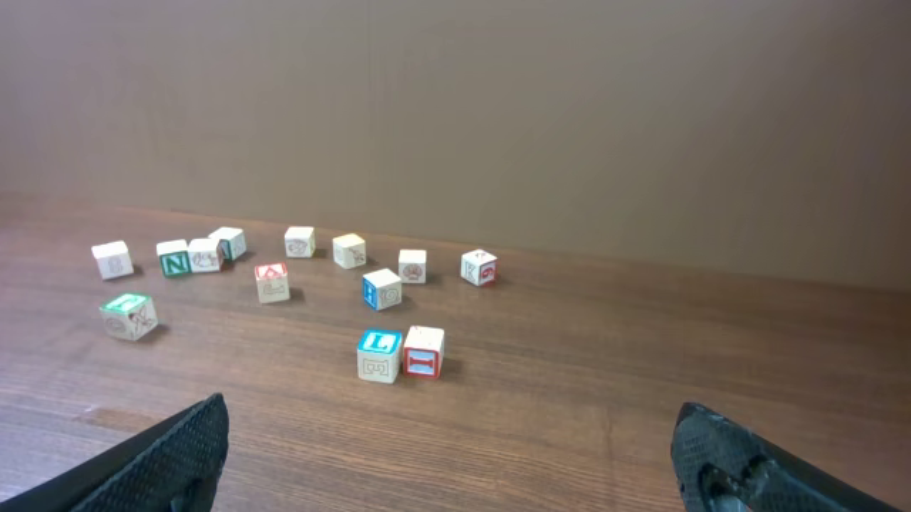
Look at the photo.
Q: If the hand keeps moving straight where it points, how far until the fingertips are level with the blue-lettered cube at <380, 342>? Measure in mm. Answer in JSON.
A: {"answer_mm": 242}
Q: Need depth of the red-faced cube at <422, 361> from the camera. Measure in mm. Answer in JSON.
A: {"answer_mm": 380}
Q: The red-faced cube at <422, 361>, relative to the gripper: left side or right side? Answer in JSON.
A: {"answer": "left"}
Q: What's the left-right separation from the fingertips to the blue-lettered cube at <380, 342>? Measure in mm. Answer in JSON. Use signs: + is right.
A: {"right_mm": -59}
